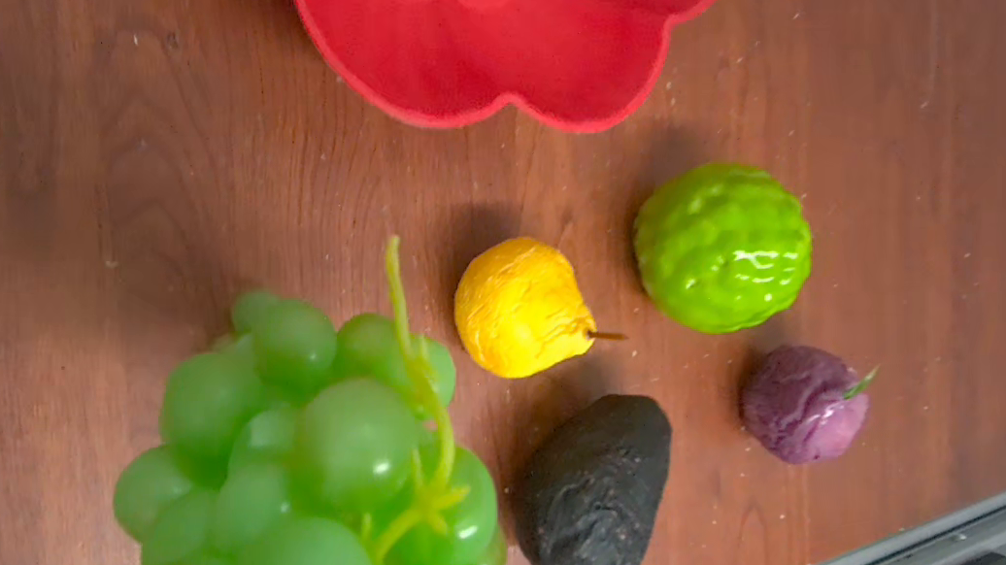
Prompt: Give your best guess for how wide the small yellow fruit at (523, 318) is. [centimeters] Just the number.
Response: 5.0

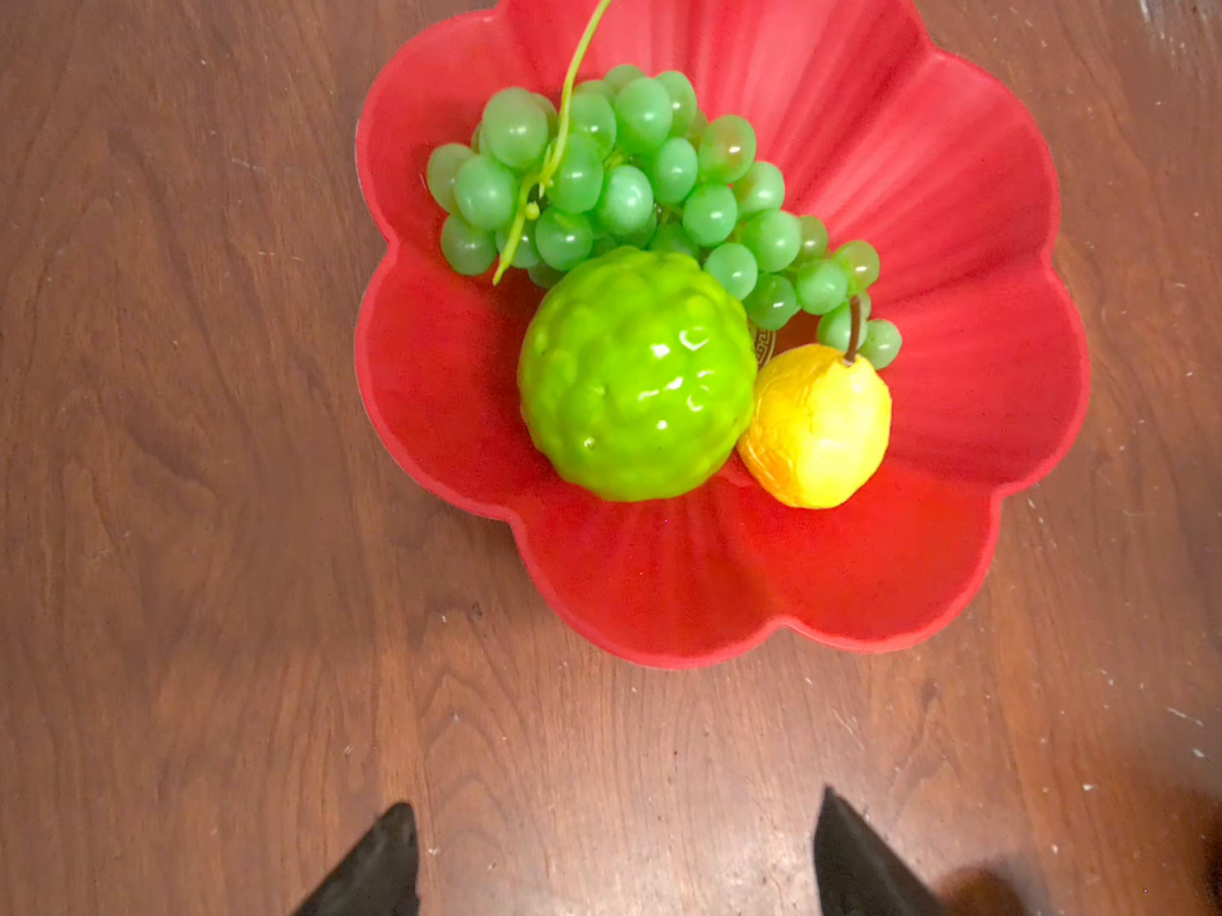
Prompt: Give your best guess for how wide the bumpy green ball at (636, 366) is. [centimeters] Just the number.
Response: 7.3

